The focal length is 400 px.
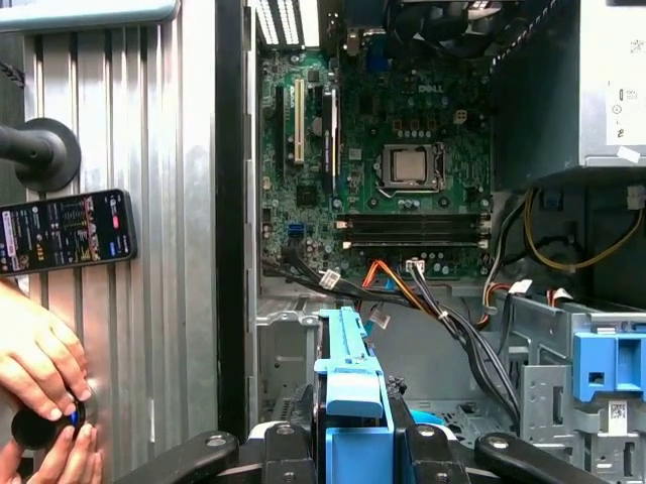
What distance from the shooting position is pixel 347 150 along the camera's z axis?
1.399 feet

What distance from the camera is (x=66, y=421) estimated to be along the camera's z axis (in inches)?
16.46

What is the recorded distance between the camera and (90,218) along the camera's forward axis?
0.436m

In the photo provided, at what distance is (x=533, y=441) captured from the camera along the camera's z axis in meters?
0.283

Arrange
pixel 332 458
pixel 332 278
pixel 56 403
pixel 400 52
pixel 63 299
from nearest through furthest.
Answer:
pixel 332 458, pixel 332 278, pixel 400 52, pixel 56 403, pixel 63 299

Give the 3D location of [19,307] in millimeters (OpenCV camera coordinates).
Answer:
(-333, 66, 432)

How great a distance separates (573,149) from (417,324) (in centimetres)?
23.7

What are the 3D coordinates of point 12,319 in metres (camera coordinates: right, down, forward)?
(-0.330, 0.077, 0.419)

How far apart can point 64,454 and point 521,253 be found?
528mm

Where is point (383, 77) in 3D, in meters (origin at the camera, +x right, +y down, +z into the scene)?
(0.063, -0.180, 0.422)

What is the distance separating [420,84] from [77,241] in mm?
411

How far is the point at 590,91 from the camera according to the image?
28.1 cm

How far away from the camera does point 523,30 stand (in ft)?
1.179

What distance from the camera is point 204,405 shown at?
0.451 m

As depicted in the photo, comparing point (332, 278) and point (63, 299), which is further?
point (63, 299)

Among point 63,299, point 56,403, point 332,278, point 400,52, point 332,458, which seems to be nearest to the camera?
point 332,458

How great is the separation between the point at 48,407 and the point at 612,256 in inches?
22.93

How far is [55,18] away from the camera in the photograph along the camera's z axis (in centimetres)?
41.5

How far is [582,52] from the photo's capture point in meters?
0.281

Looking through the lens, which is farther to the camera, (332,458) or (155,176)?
(155,176)

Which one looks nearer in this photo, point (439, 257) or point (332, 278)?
point (332, 278)

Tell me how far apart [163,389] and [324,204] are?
27.9 centimetres

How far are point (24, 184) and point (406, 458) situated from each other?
51.1 centimetres
